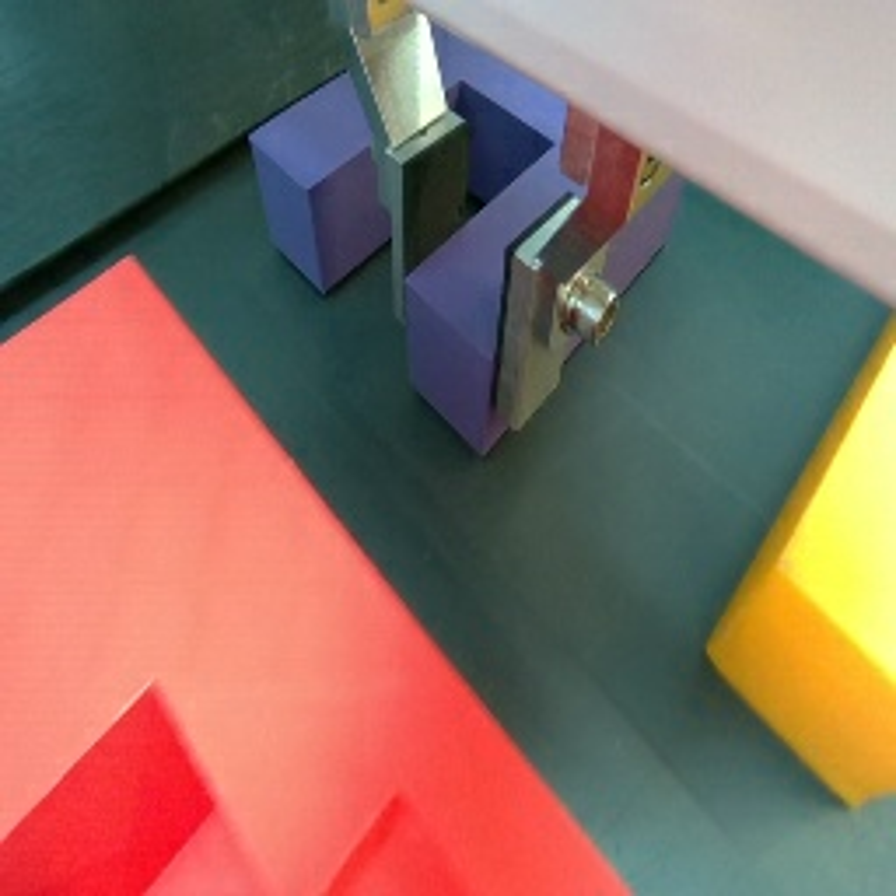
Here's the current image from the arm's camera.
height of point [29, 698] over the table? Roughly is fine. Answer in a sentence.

Its height is 5 centimeters.

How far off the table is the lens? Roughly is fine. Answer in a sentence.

The camera is at 13 centimeters.

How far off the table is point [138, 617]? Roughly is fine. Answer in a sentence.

Its height is 5 centimeters.

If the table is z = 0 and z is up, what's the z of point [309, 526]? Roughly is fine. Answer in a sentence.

Its height is 5 centimeters.

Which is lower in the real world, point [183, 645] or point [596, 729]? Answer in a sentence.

Point [596, 729] is lower.

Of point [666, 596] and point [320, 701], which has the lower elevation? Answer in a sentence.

Point [666, 596] is lower.

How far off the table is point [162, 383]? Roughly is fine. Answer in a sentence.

It's 5 centimeters up.

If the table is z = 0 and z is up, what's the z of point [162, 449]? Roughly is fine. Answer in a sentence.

It's 5 centimeters up.

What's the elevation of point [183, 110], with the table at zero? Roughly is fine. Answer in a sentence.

It's 2 centimeters up.

